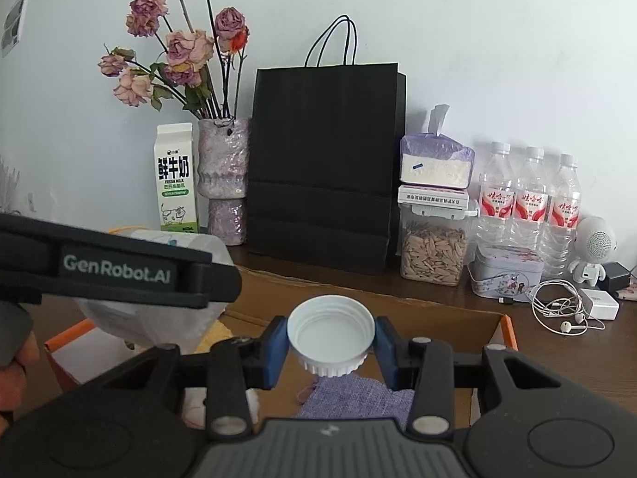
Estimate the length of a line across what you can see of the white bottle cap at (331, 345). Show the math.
Actual size: about 3.3 cm
Opposite edges: (331, 294), (331, 377)
Apparent size = 377 - 294 = 83 px
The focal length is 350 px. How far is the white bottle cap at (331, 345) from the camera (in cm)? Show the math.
Depth = focal length * actual size / apparent size = 350 * 3.3 / 83 = 13.9 cm
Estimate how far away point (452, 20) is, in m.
0.49
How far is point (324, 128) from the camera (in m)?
0.52
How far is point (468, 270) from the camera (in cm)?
52.6
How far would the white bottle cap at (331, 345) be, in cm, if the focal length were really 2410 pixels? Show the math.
Depth = focal length * actual size / apparent size = 2410 * 3.3 / 83 = 95.8 cm
